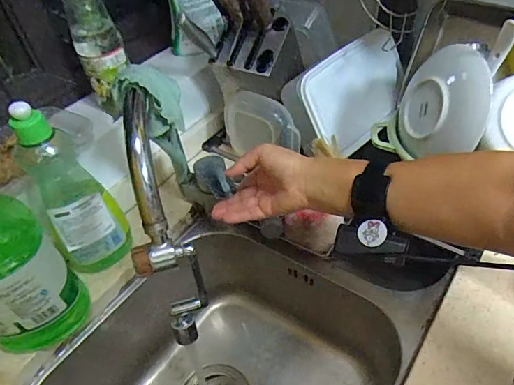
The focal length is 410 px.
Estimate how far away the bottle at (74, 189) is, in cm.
51.6
